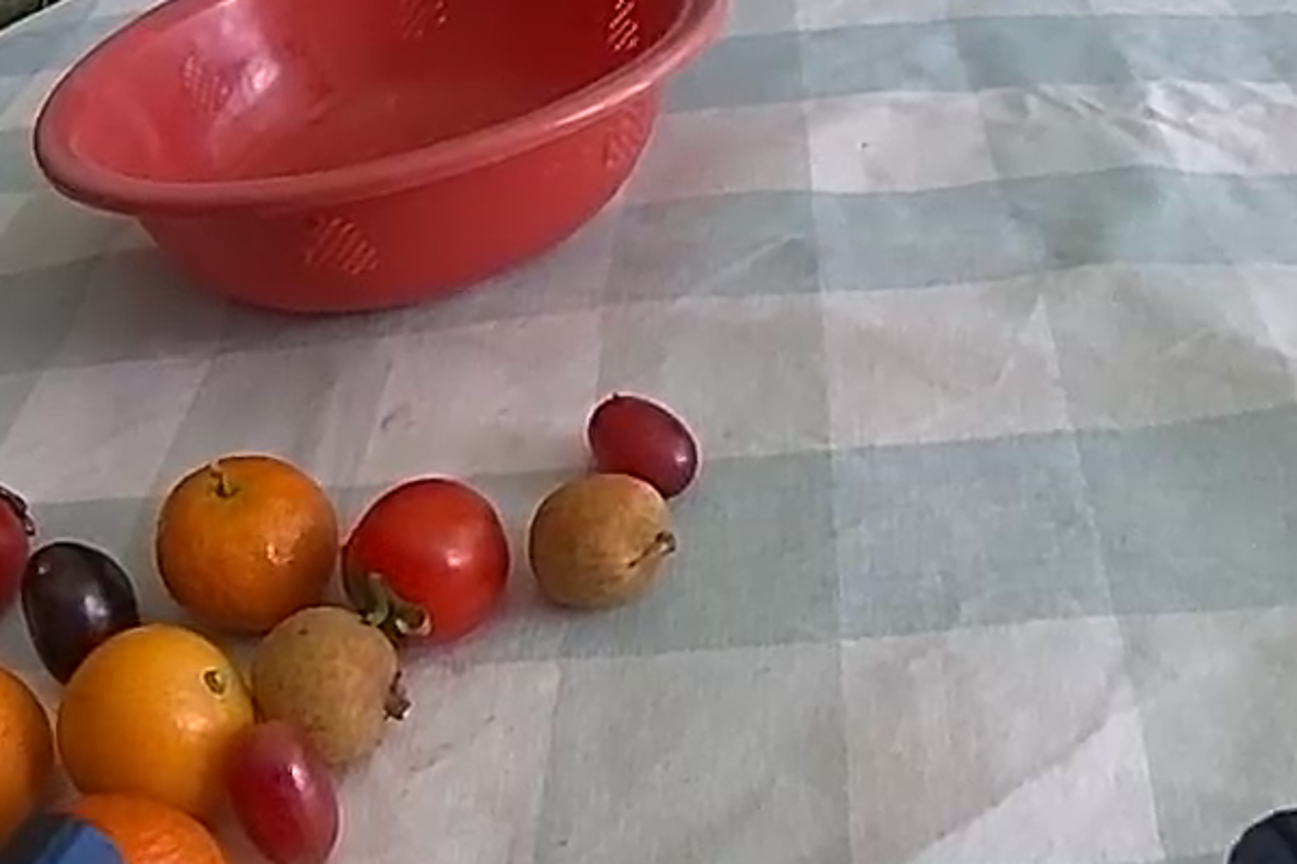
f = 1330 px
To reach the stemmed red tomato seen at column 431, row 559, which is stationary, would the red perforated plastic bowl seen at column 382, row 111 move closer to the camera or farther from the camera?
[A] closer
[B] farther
A
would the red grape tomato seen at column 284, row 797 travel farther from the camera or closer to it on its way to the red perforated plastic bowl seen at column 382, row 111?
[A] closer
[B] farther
B
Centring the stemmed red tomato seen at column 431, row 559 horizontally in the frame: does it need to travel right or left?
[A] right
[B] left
A
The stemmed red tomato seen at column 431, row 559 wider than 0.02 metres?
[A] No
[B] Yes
B
